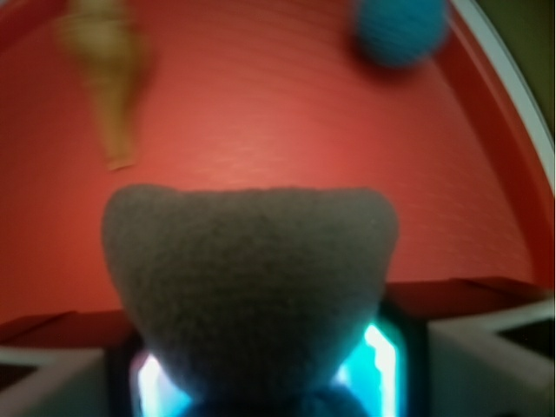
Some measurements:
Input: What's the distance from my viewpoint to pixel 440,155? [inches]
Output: 5.3
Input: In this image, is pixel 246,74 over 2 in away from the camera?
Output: yes
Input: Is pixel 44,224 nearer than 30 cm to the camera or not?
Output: yes
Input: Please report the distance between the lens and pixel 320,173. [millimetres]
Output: 131
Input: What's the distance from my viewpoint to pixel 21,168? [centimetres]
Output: 12.1
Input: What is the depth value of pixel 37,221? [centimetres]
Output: 12.1
